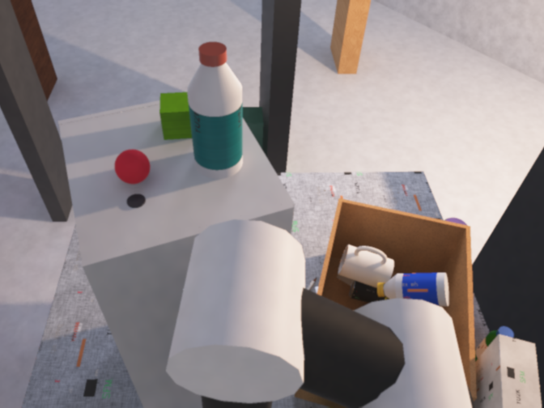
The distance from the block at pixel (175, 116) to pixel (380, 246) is 733 mm.
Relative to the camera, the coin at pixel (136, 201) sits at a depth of 557 mm.
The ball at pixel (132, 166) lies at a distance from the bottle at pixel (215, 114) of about 121 mm.
